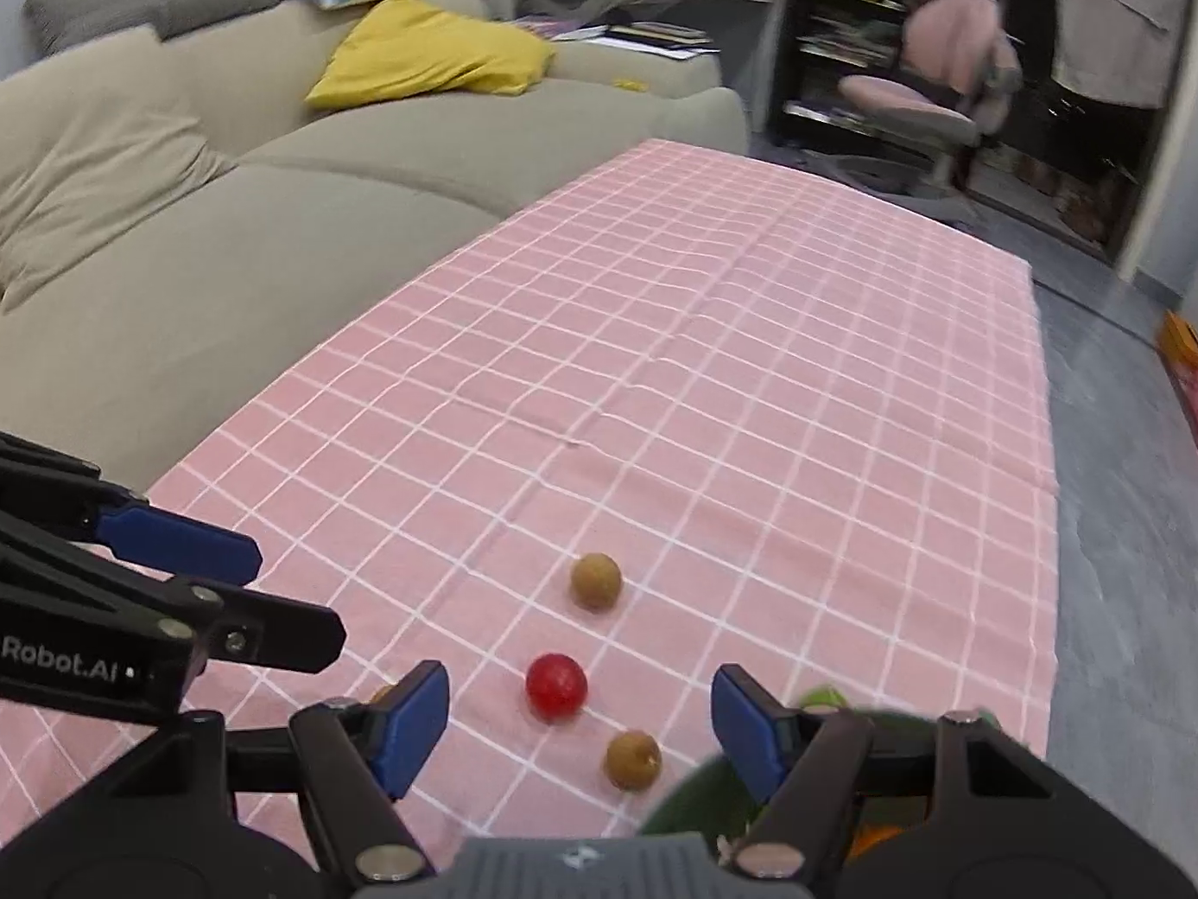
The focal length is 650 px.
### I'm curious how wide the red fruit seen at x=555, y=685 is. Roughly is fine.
My estimate is 3cm.

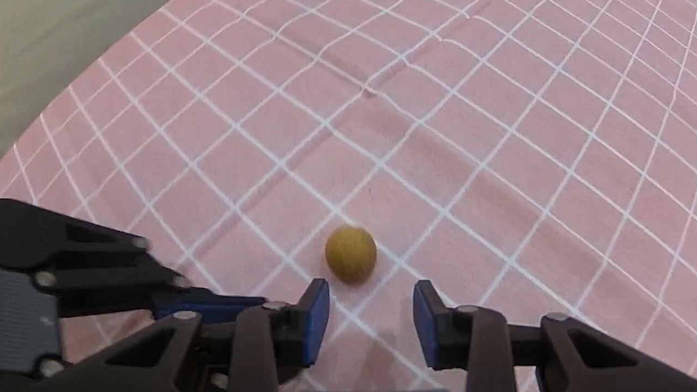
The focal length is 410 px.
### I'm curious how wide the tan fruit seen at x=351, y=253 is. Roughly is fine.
My estimate is 3cm.

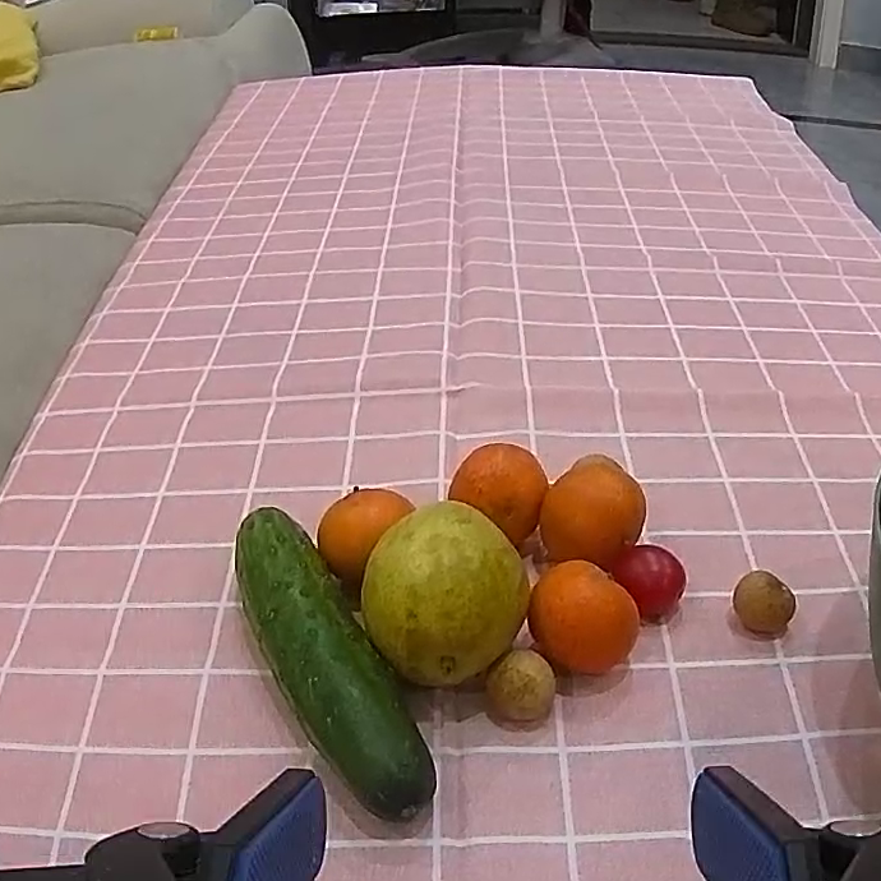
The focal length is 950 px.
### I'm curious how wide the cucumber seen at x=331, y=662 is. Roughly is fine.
My estimate is 4cm.

